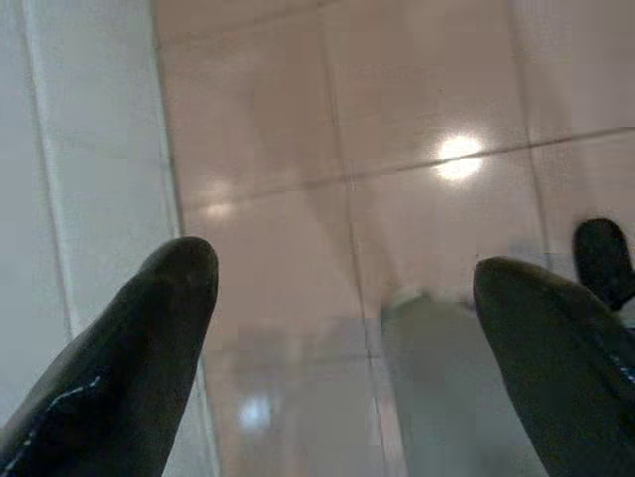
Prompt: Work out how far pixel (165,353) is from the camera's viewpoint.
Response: 2.8 inches

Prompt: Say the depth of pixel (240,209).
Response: 27.0 inches

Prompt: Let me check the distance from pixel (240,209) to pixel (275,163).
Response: 3.8 inches

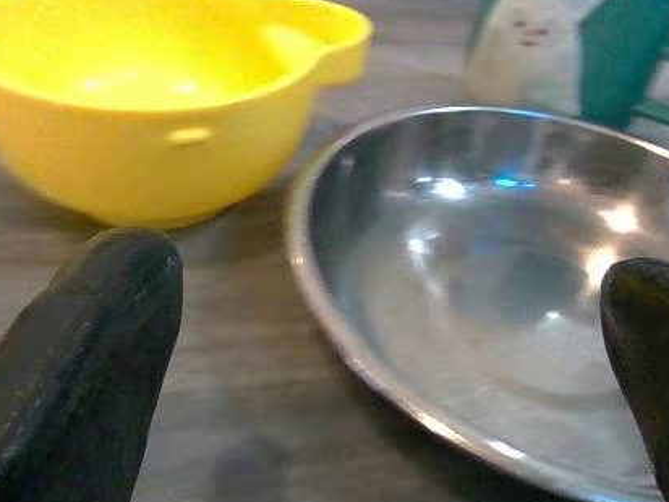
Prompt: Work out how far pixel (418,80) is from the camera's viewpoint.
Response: 12.6 inches

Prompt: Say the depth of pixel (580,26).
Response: 9.0 inches

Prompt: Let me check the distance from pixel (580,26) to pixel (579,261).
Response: 3.3 inches

